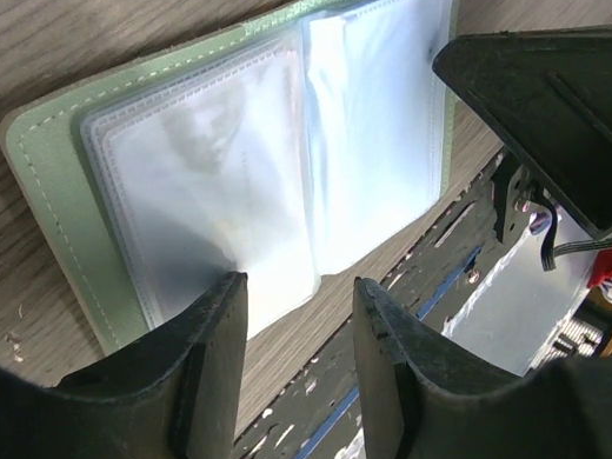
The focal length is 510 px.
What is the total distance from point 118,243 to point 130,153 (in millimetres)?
23

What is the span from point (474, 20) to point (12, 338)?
0.194 meters

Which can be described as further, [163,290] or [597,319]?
[597,319]

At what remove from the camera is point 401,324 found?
3.99 inches

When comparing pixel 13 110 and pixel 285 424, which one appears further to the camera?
pixel 285 424

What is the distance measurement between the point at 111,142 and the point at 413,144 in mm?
120

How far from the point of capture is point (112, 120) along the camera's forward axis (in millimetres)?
103

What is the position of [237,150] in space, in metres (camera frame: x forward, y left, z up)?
(0.129, 0.018, 0.020)

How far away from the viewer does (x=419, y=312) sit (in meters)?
0.299

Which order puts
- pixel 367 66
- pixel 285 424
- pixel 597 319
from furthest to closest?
pixel 597 319 → pixel 285 424 → pixel 367 66

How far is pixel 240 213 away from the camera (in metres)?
0.141

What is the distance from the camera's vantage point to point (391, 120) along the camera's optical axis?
0.176m

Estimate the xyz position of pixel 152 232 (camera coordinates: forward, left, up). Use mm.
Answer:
(123, 37, -1)

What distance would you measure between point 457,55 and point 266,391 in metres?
0.149

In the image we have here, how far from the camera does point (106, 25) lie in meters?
0.101

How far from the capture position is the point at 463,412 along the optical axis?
4.5 cm

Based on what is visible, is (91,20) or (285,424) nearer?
(91,20)

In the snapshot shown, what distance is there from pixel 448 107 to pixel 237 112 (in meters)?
0.109

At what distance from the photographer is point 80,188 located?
0.107 metres

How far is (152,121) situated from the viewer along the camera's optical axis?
4.31 inches

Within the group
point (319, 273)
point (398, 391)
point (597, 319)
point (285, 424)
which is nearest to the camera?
point (398, 391)

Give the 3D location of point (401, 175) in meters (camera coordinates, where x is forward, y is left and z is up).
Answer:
(0.196, -0.037, 0.021)

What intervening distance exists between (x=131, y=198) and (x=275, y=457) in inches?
7.06
